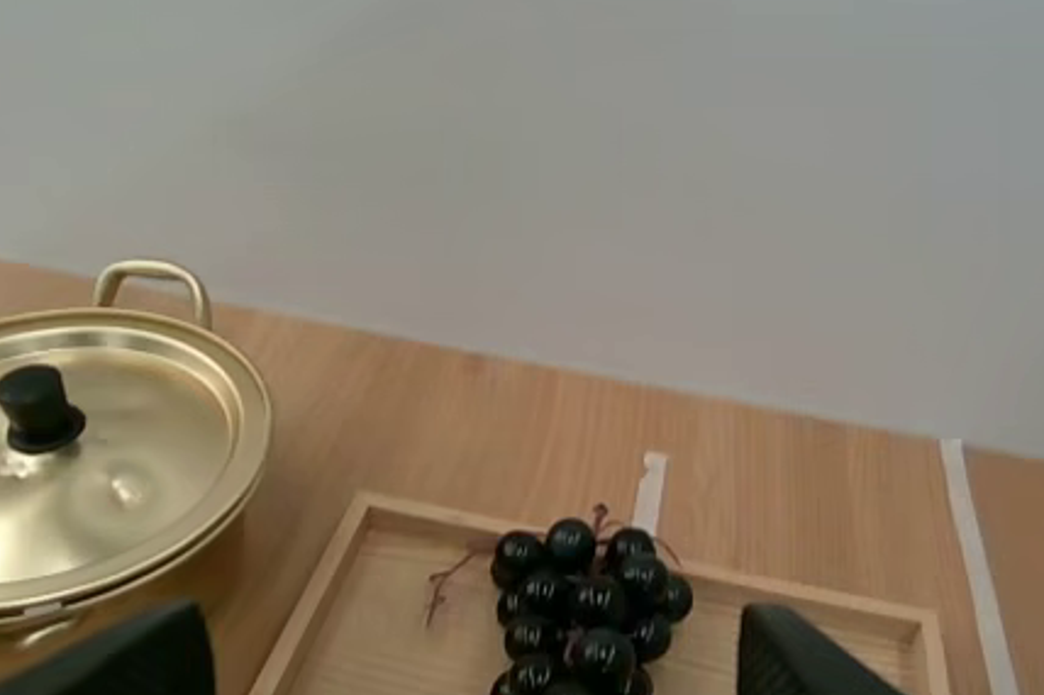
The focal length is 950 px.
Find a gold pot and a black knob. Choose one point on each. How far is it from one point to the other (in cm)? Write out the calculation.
Gold pot: pixel (35, 464), depth ~ 34.4 cm
Black knob: pixel (30, 393), depth ~ 33.7 cm
Gap in the image plane ~ 2.6 cm
Depth gap = 34.4 - 33.7 = 0.7 cm
Straight-line distance = sqrt(gap in the image plane**2 + depth gap**2) = sqrt(2.6**2 + 0.7**2) = 2.7 cm
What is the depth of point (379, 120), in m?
0.473
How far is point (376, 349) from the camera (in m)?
0.544
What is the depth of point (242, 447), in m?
0.366
